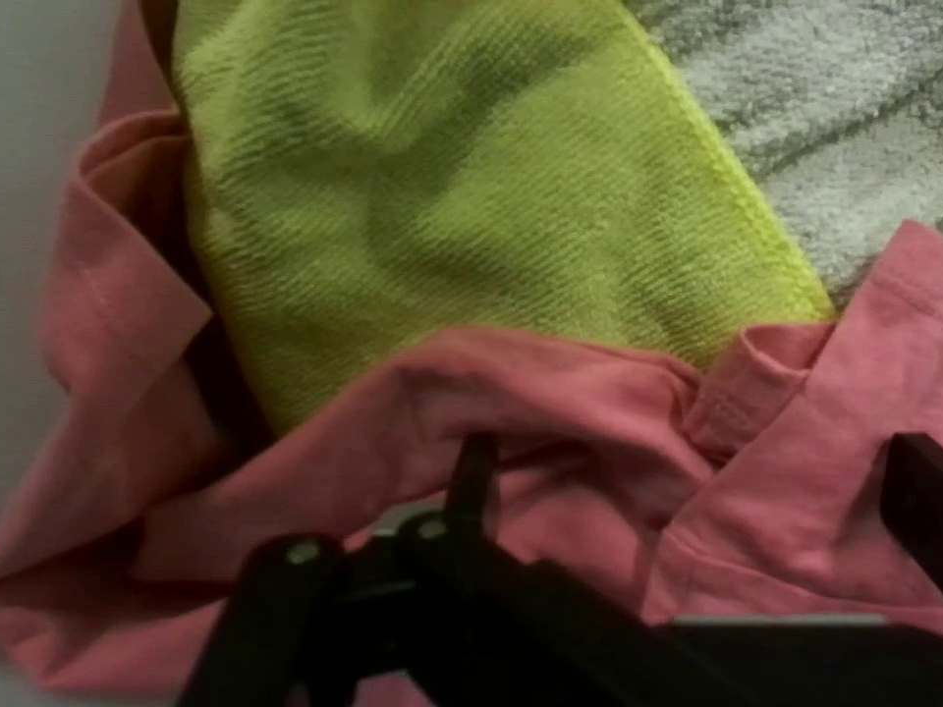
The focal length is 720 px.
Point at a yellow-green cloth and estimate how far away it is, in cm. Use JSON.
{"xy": [466, 168], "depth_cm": 15.0}
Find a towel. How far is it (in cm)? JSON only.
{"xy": [872, 99], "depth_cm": 15.5}
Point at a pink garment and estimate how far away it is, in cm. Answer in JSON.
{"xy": [693, 479], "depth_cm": 15.3}
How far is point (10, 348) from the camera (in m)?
0.179
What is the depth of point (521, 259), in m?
0.153
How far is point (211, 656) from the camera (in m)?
0.087
